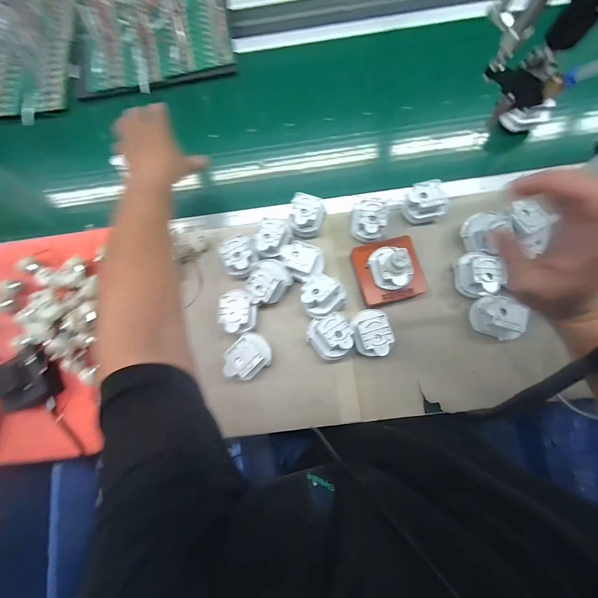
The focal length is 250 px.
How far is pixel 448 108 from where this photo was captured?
0.504 meters

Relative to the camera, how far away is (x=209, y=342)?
43.0 centimetres

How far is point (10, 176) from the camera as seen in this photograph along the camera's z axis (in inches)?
37.83

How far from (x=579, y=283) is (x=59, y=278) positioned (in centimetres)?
64.5

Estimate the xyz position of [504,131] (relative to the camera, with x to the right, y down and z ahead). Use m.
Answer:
(0.396, -0.324, 0.490)

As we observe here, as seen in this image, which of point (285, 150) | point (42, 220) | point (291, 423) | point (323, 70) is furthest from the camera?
point (42, 220)

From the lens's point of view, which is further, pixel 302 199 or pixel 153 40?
pixel 153 40

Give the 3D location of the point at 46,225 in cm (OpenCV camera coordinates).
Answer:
(-113.1, -32.8, 114.0)

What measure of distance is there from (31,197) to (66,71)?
0.759m

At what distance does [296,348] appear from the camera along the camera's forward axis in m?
0.418

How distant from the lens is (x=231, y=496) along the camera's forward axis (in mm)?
208

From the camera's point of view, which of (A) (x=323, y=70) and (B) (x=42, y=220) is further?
(B) (x=42, y=220)

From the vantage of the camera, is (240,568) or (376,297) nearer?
(240,568)

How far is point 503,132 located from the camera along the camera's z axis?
492 millimetres

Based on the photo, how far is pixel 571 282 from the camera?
19.8 centimetres

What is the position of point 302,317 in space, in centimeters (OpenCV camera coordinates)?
(0.6, 3.2, 42.8)

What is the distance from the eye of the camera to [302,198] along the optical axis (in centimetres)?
42.2

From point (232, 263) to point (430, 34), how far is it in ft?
1.883

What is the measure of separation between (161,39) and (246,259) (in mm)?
553

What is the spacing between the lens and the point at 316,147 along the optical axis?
0.500 meters

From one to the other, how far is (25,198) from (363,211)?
1384mm

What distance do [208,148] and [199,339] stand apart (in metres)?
0.365

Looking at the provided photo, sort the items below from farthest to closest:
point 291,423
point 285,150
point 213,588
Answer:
point 285,150, point 291,423, point 213,588
